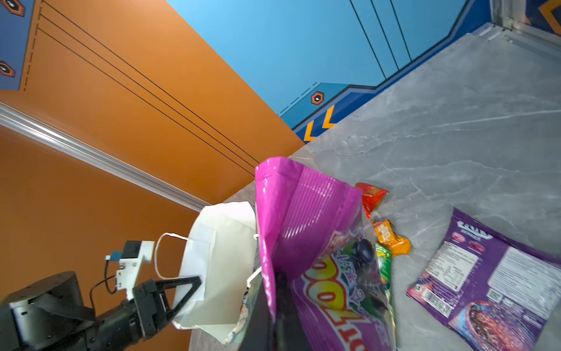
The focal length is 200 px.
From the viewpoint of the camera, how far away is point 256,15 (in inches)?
19.11

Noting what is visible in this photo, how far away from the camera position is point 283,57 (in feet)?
1.821

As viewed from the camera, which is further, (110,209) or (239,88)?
(110,209)

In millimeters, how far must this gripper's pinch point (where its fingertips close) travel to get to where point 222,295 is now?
367

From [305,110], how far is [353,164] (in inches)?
9.56

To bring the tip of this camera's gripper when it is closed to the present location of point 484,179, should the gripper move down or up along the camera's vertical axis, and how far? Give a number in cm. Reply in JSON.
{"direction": "up", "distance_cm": 3.5}

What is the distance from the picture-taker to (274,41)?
52.5cm

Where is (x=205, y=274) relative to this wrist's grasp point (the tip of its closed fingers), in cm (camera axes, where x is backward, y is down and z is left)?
(-28.9, 13.9, 13.3)

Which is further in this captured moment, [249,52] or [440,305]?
[249,52]

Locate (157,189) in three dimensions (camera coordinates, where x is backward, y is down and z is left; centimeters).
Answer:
(-89.0, 8.0, 52.6)

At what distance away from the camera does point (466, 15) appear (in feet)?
1.631

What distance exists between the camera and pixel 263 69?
57.5 cm

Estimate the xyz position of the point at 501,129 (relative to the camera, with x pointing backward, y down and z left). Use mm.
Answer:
(-371, -71, -430)

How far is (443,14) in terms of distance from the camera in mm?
495

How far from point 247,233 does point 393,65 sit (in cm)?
60.8

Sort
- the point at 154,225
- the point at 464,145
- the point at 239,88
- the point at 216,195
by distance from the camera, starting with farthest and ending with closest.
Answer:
the point at 216,195 → the point at 154,225 → the point at 239,88 → the point at 464,145

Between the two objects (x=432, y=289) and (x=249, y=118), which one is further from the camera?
(x=249, y=118)

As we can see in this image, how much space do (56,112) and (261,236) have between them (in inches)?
36.56

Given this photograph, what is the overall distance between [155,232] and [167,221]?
63 millimetres

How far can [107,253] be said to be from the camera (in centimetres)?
67.3

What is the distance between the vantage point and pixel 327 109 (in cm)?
67.4

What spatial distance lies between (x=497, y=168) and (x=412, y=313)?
0.283 meters

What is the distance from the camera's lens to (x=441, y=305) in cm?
30.5

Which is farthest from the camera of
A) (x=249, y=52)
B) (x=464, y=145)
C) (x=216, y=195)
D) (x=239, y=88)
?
(x=216, y=195)

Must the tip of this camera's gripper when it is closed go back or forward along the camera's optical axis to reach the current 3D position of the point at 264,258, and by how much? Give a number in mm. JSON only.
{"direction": "back", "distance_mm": 18}

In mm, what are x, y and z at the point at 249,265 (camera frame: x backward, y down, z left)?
(-460, 209, 57)

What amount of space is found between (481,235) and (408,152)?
0.211 meters
